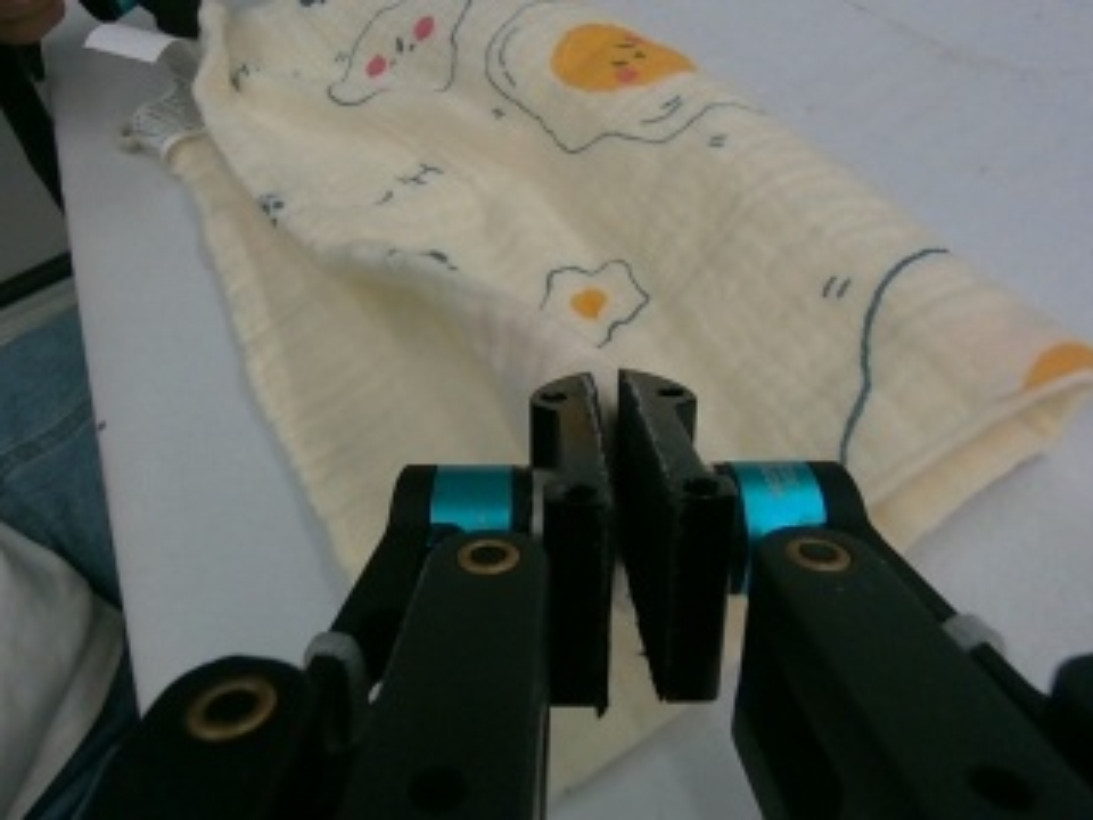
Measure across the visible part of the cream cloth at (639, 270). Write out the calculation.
Actual size ≈ 19.5 cm
Edge pixels: (225, 289), (959, 257)
Size in the image = √((959 − 225)² + (289 − 257)²) = 735 px
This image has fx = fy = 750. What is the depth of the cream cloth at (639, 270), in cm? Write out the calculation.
Depth = focal length × actual size / size in the image = 750 × 19.5 / 735 = 19.9 cm
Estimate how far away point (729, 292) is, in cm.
16.7
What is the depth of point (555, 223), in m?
0.200
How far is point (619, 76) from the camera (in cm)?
20.0
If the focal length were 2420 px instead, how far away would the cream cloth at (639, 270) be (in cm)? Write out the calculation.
Depth = focal length × actual size / size in the image = 2420 × 19.5 / 735 = 64.2 cm
